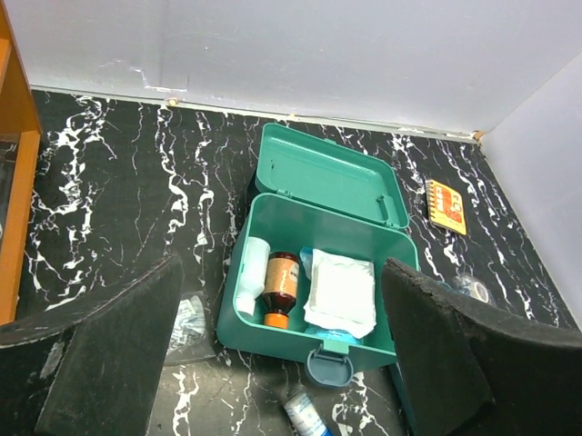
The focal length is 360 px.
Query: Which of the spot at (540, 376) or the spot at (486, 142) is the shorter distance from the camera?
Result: The spot at (540, 376)
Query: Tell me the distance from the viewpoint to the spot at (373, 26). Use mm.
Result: Approximately 589 millimetres
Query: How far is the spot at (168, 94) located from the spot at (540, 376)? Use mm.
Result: Approximately 648 millimetres
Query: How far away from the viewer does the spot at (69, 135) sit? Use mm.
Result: Approximately 504 millimetres
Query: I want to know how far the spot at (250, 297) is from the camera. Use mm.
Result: Approximately 433 millimetres
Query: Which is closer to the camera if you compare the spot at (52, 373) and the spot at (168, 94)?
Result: The spot at (52, 373)
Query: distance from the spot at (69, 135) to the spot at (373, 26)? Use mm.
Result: Approximately 505 millimetres
